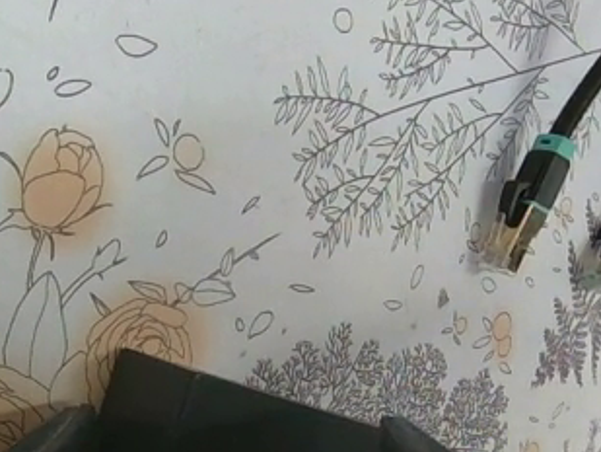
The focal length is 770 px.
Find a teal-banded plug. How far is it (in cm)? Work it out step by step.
Pixel: (528, 195)
Endpoints: (494, 263), (559, 134)
Apparent span = sqrt((559 - 494)^2 + (263 - 134)^2) = 144 px
Actual span: about 4.2 cm
Distance from the camera = focal length * actual span / apparent span = 770 * 4.2 / 144 = 22.5 cm
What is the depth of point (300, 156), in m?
0.18
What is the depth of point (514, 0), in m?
0.22
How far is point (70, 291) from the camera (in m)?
0.15
